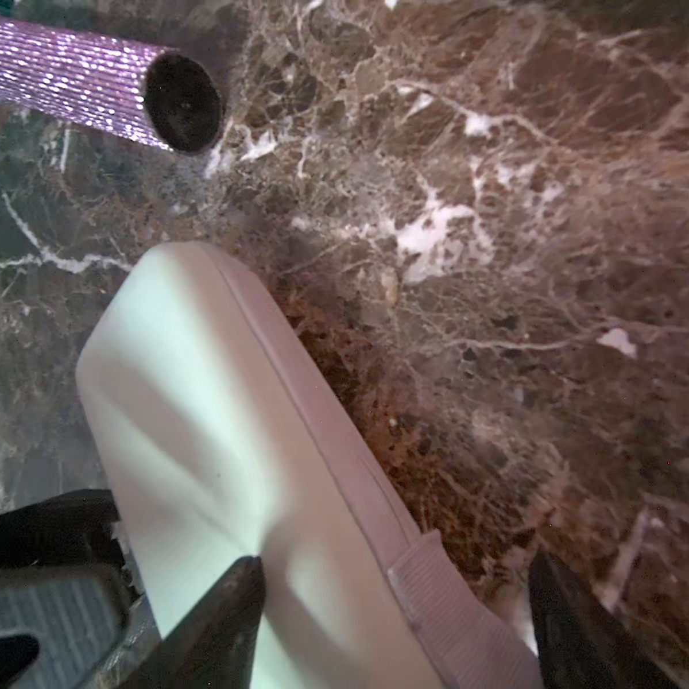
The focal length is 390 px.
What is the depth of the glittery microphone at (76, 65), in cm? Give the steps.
Real size ~ 4.4 cm
Edges: (64, 120), (84, 32)
Size in pixels = sqrt((84 - 64)**2 + (120 - 32)**2) = 90 px
Distance = focal length * real size / size in pixels = 390 * 4.4 / 90 = 19.1 cm
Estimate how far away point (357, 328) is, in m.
0.14
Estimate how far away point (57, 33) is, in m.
0.18
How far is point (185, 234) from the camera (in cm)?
18.6
